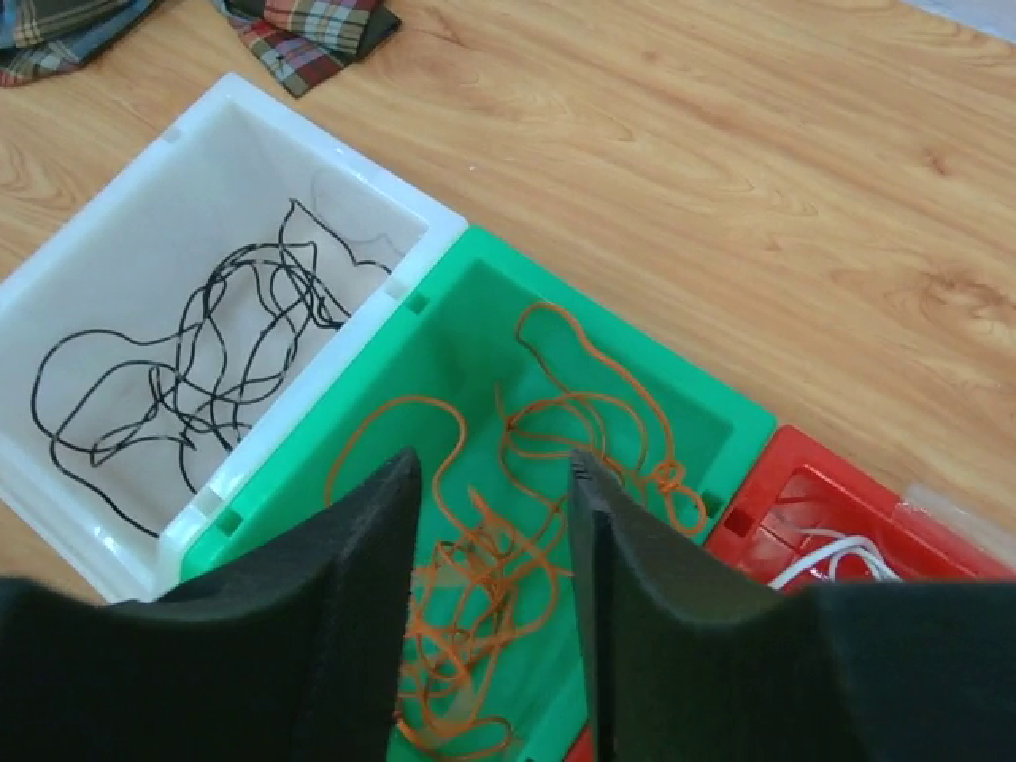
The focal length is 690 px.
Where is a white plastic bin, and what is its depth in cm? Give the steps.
Pixel: (191, 205)
Edge pixels: (16, 512), (326, 134)
Span in pixels = sqrt((326 - 16)**2 + (512 - 134)**2) = 489 px
Physical span ~ 18.4 cm
Depth = focal length * physical span / span in pixels = 690 * 18.4 / 489 = 26.0 cm
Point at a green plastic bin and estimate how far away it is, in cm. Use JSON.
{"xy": [443, 350], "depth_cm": 24.3}
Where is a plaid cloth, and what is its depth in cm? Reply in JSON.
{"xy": [3, 43], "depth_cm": 35.4}
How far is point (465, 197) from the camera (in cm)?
33.1
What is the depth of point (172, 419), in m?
0.293
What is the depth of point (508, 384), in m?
0.288
